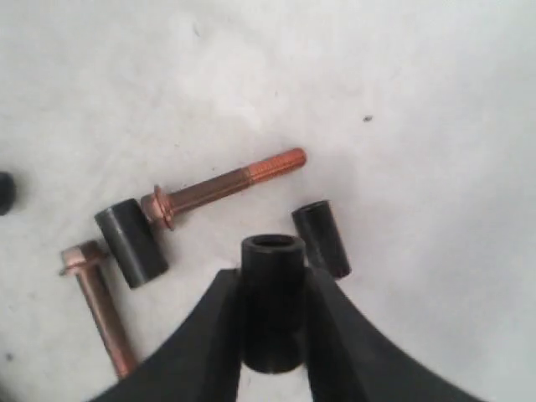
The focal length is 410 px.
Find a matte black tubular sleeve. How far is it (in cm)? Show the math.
Position in the image: (271, 260)
Endpoints: (273, 234), (273, 373)
Size in the image = 373 − 234 = 139 px
Physical size ≈ 3.6 cm
Distance from the camera = focal length × physical size ÷ size in the image = 410 × 3.6 ÷ 139 = 10.6 cm
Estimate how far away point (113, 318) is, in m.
0.17
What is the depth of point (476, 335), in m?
0.20
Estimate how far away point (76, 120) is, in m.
0.17
